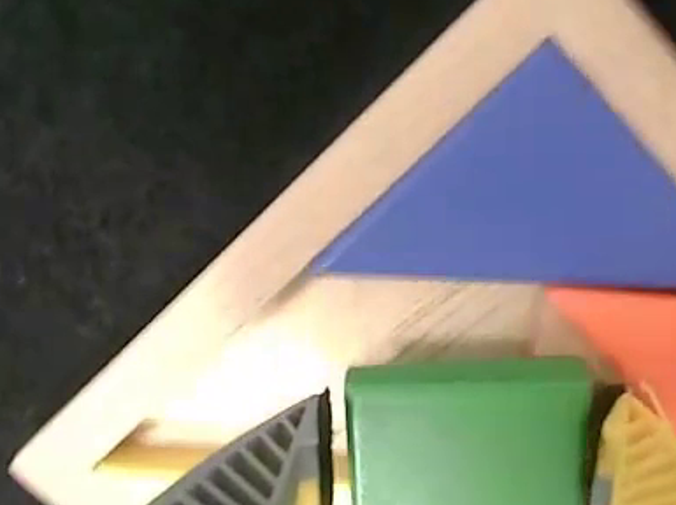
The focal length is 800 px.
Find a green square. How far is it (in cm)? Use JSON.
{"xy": [469, 469], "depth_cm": 11.9}
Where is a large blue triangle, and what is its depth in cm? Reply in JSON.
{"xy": [546, 183], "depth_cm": 11.2}
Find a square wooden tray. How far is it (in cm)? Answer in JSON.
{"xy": [174, 374], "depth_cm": 12.7}
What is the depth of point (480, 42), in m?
0.104
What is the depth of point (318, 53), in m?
0.111
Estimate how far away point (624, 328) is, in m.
0.121
